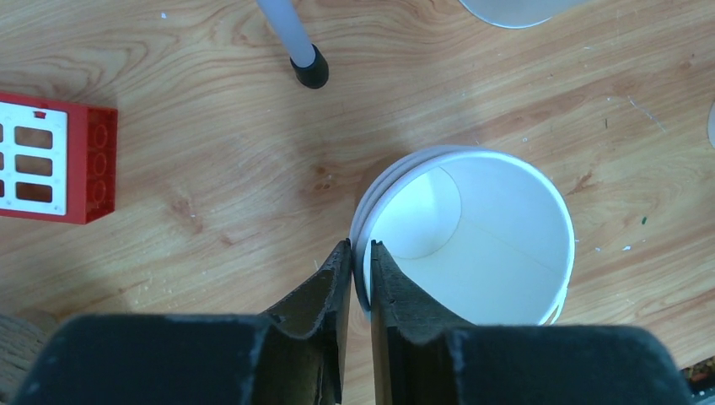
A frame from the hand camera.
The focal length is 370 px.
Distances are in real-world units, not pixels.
the spot at pixel (153, 220)–the spot at pixel (430, 254) distance: 17.6 cm
the spot at pixel (377, 33) z-depth: 22.9 cm
proximity winner the spot at pixel (174, 22) vs the spot at pixel (581, 86): the spot at pixel (174, 22)
real distance the spot at pixel (309, 67) to the spot at pixel (174, 22): 8.6 cm
